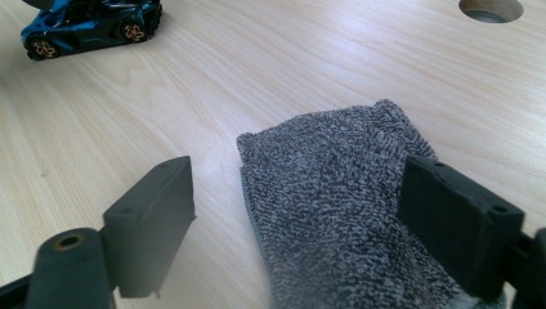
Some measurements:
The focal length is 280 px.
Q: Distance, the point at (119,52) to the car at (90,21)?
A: The straight-line distance between the point at (119,52) and the car at (90,21) is 3.5 cm.
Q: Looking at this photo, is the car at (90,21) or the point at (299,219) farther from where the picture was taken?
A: Looking at the car at (90,21) and the point at (299,219), the one further back is the car at (90,21).
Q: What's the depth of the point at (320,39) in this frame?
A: Measured from the camera, the point at (320,39) is 24.9 cm away.
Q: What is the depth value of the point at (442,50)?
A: The picture puts the point at (442,50) at a depth of 22.5 cm.
